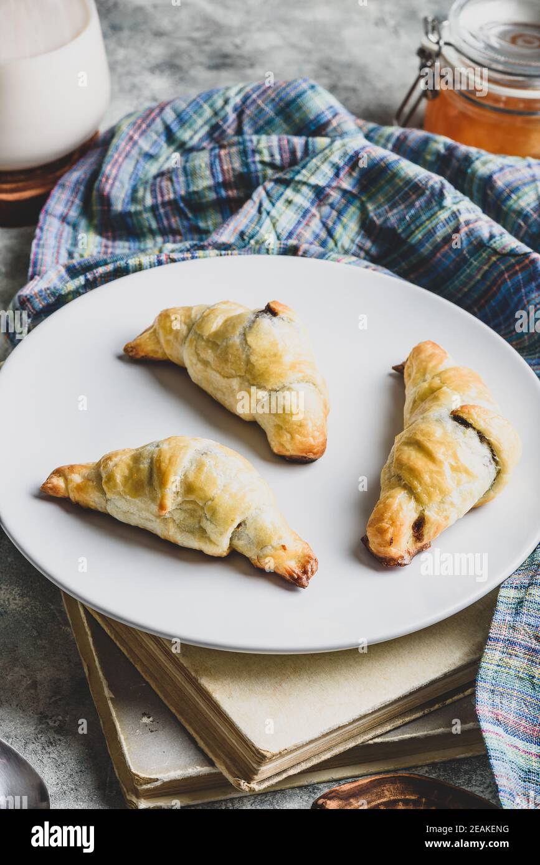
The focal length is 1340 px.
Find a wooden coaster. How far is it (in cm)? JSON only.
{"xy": [402, 794], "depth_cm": 58.3}
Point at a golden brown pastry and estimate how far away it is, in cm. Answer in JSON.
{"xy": [192, 501], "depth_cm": 61.7}
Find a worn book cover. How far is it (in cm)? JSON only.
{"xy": [286, 687], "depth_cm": 60.7}
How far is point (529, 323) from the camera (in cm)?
78.7
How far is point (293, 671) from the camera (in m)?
0.614
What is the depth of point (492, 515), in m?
0.646
